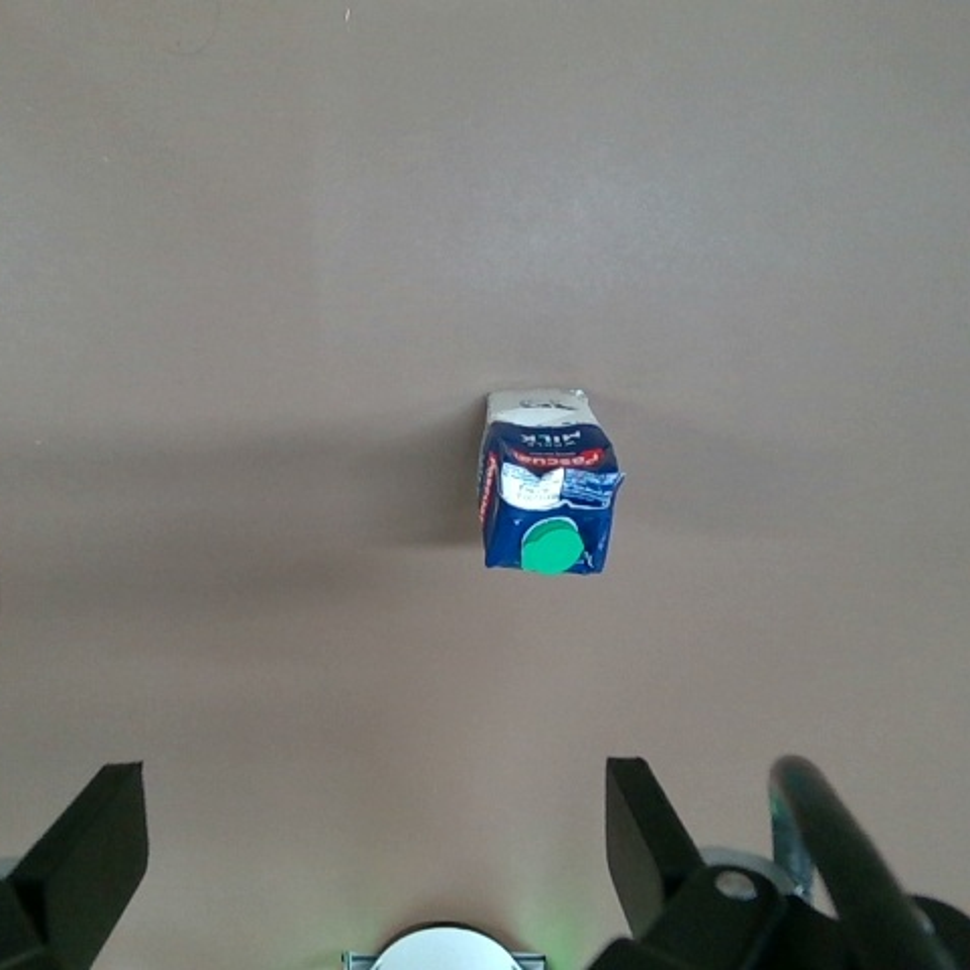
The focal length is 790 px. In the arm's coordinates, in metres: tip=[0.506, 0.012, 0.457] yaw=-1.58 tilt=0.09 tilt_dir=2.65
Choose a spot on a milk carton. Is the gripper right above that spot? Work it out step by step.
Milk carton: at (544, 510)
Where the gripper would land: (432, 447)
Gap right in the picture ≈ 0.065 m
Gap up in the picture ≈ -0.004 m
Picture right, in the arm's axes = (cos(yaw), sin(yaw)) = (cos(-1.58), sin(-1.58)) = (-0.009, -1.000)
Picture up, in the arm's axes = (-sin(yaw), cos(yaw)) = (1.000, -0.009)
Move = gap right × picture right + gap up × picture up = 0.065 × (-0.009, -1.000) + (-0.004) × (1.000, -0.009) = (-0.005, -0.065) m
New position = tip + move = (0.506, 0.012) + (-0.005, -0.065) = (0.501, -0.053) m
Distance to move = √((-0.005)² + (-0.065)²) = 0.065 m
Lined up (within 0.02 m)? 0.065 ≥ 0.02, so no
